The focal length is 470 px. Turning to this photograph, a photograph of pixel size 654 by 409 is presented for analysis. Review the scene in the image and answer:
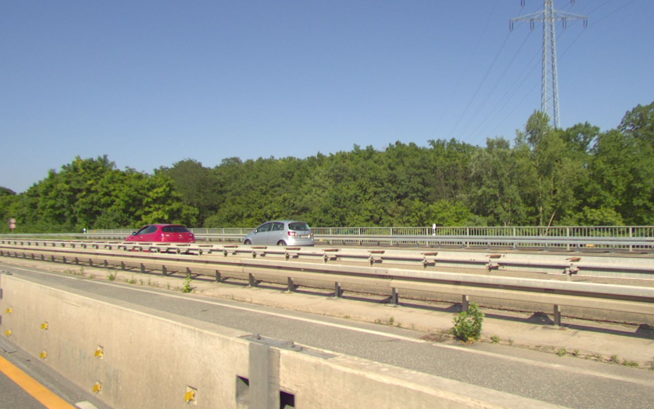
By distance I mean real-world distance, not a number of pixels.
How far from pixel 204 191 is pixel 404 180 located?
34.0 meters

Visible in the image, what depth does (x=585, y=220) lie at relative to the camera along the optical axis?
4778 cm

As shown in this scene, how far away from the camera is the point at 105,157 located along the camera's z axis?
67.1m

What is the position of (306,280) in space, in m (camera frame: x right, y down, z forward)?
(-0.37, 1.38, 8.83)

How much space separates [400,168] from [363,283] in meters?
48.6

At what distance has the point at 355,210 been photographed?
48.6 m

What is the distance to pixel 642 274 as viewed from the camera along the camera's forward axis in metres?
6.65

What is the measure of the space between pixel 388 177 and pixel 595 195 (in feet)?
74.7

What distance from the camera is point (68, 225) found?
66960mm

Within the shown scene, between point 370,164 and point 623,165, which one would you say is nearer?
point 623,165

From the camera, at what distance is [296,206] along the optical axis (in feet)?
193

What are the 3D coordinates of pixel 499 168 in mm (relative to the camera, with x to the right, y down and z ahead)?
(16125, -3292, 42799)

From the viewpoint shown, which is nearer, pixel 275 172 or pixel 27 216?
pixel 275 172

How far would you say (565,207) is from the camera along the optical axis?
44.8 metres

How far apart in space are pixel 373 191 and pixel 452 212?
910cm

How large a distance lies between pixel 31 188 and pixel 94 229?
21129mm

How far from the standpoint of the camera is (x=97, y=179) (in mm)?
63585

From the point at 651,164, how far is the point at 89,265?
4757cm

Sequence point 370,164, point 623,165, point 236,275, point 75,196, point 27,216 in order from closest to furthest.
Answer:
point 236,275 → point 623,165 → point 370,164 → point 75,196 → point 27,216

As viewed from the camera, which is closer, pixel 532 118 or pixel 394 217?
pixel 532 118

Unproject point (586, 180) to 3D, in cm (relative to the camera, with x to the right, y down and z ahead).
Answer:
(2561, -226, 4479)

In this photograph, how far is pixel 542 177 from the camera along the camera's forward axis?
1694 inches

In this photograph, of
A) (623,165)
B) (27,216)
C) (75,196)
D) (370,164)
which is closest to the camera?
(623,165)
